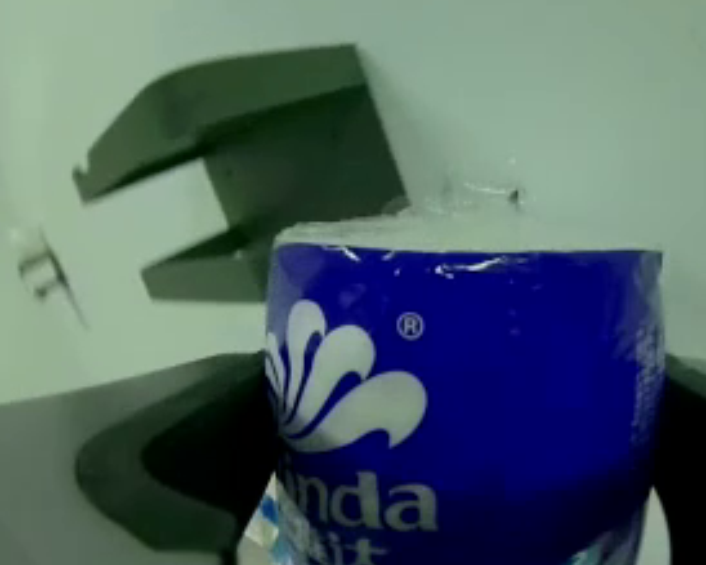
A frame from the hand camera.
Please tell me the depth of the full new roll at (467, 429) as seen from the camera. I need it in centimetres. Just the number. 6.7
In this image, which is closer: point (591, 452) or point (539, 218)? point (591, 452)
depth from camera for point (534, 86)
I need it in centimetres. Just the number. 11.9
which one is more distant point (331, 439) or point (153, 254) point (153, 254)
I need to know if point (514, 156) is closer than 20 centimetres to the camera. Yes
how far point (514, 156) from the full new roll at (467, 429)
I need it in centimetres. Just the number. 11.4
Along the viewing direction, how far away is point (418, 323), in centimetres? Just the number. 6.5
